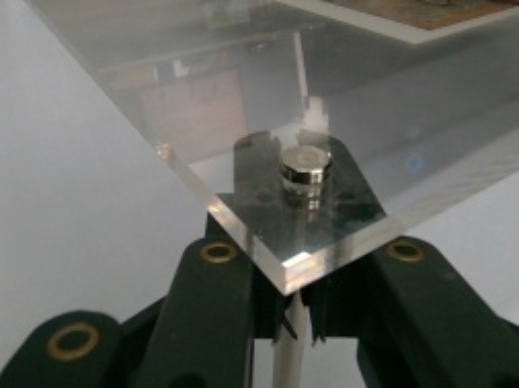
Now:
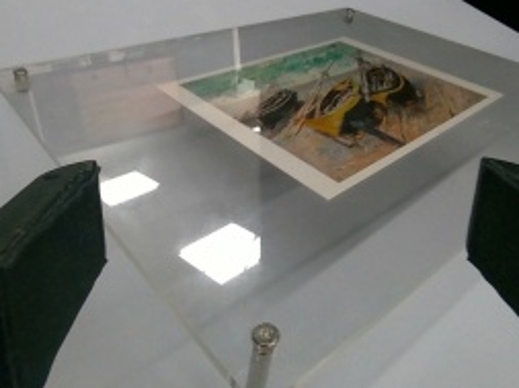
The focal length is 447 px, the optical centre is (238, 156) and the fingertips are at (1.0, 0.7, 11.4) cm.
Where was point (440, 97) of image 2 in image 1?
out of view
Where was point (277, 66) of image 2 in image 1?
out of view
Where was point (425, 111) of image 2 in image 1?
out of view
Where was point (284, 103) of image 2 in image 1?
out of view
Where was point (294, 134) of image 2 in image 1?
out of view
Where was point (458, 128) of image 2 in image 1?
out of view
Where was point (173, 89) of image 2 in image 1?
out of view
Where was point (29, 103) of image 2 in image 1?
[49, 3]
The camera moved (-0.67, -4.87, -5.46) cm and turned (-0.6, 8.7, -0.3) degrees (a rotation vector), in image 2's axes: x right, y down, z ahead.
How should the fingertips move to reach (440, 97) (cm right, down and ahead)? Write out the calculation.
In image 1: out of view, so can't triangulate
Depth ≈ 27.4 cm
Right of the camera = (x - centre x) * depth / focal length = (440 - 238) * 27.4 / 447 = 12.4 cm
Down from the camera = (y - centre y) * depth / focal length = (97 - 156) * 27.4 / 447 = -3.6 cm
Offset = (right, down, depth) - fingertips = (12.4, -3.6, 27.4) - (1.0, 0.7, 11.4) = (11.4, -4.3, 16.0) cm
If I closed now, would that point be between the fingertips? no
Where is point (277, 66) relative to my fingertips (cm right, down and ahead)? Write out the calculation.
In image 1: out of view, so can't triangulate
Depth ≈ 29.9 cm
Right of the camera = (x - centre x) * depth / focal length = (277 - 238) * 29.9 / 447 = 2.6 cm
Down from the camera = (y - centre y) * depth / focal length = (66 - 156) * 29.9 / 447 = -6.0 cm
Offset = (right, down, depth) - fingertips = (2.6, -6.0, 29.9) - (1.0, 0.7, 11.4) = (1.6, -6.7, 18.5) cm
If I closed now, would that point be between the fingertips? no
